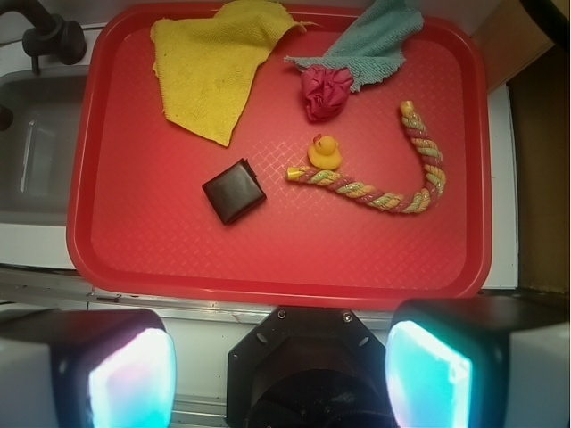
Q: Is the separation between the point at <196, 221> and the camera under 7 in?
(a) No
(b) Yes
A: a
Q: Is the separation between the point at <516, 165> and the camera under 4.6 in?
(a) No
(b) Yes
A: a
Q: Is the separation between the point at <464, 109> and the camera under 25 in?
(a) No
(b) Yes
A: b
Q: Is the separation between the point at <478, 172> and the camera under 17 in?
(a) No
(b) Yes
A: b
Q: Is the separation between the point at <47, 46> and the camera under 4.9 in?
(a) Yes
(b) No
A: b
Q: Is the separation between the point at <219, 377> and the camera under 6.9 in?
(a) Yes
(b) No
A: b
